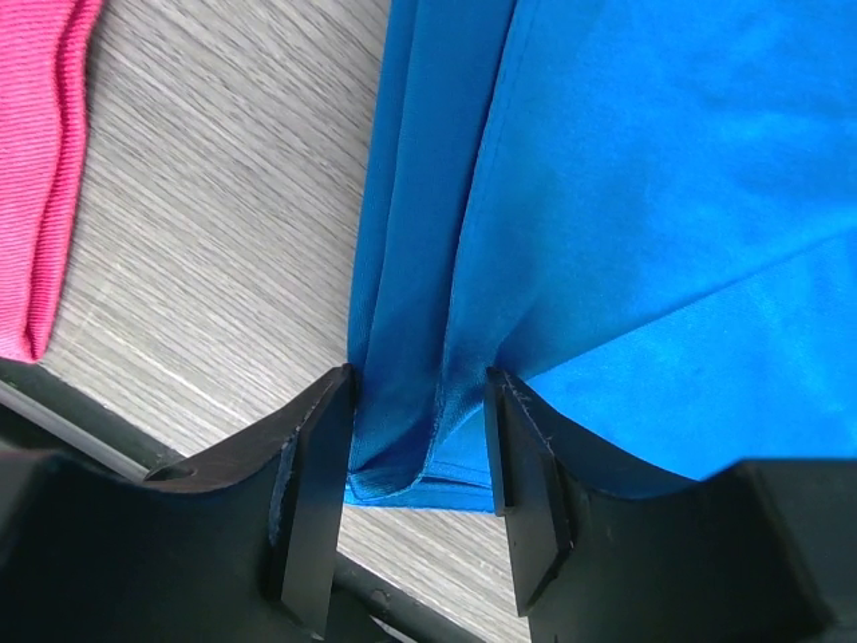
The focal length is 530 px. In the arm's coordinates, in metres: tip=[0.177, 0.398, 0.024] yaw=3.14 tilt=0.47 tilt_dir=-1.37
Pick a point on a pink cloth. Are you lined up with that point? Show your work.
Pink cloth: pixel (43, 32)
Going straight down, the gripper lands at: (421, 379)
Offset right in the image ≈ -0.084 m
Offset up in the image ≈ 0.089 m
Image right, in the arm's axes = (cos(yaw), sin(yaw)) = (cos(3.14), sin(3.14)) = (-1.000, 0.002)
Image up, in the arm's axes = (-sin(yaw), cos(yaw)) = (-0.002, -1.000)
Move = offset right · image right + offset up · image up = -0.084 · (-1.000, 0.002) + 0.089 · (-0.002, -1.000) = (0.084, -0.089) m
New position = tip + move = (0.177, 0.398) + (0.084, -0.089) = (0.261, 0.309) m
Distance to move = √(0.084² + (-0.089)²) = 0.122 m
Lined up (within 0.02 m)? 0.122 ≥ 0.02, so no
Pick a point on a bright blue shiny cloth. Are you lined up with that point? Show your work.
Bright blue shiny cloth: pixel (608, 215)
Going straight down, the gripper lands at: (421, 379)
Offset right in the image ≈ 0.048 m
Offset up in the image ≈ 0.047 m
Image right, in the arm's axes = (cos(yaw), sin(yaw)) = (cos(3.14), sin(3.14)) = (-1.000, 0.002)
Image up, in the arm's axes = (-sin(yaw), cos(yaw)) = (-0.002, -1.000)
Move = offset right · image right + offset up · image up = 0.048 · (-1.000, 0.002) + 0.047 · (-0.002, -1.000) = (-0.048, -0.047) m
New position = tip + move = (0.177, 0.398) + (-0.048, -0.047) = (0.129, 0.351) m
Distance to move = √((-0.048)² + (-0.047)²) = 0.067 m
Lined up (within 0.02 m)? 0.067 ≥ 0.02, so no
